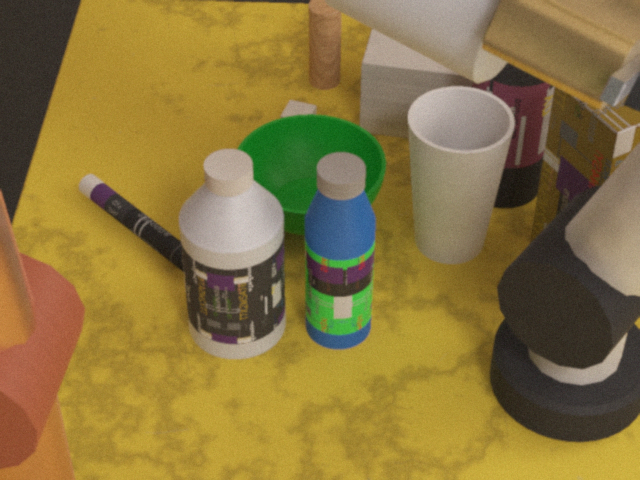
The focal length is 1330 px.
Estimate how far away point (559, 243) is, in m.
0.777
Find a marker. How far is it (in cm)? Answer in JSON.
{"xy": [133, 219], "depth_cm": 97.1}
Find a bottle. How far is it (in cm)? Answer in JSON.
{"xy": [233, 260], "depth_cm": 82.9}
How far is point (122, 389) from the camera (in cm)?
87.5
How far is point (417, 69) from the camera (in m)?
1.014
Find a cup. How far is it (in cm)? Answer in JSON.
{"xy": [456, 176], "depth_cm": 89.1}
